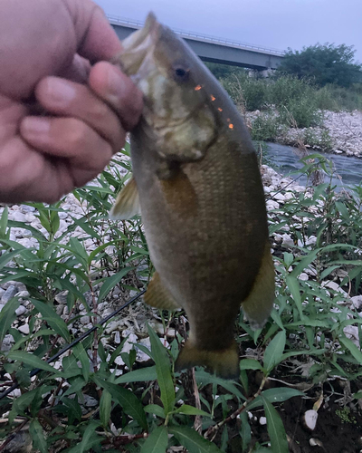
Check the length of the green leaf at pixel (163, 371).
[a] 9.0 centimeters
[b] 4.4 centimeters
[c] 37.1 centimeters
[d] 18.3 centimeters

a

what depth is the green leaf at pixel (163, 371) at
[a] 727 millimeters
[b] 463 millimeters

b

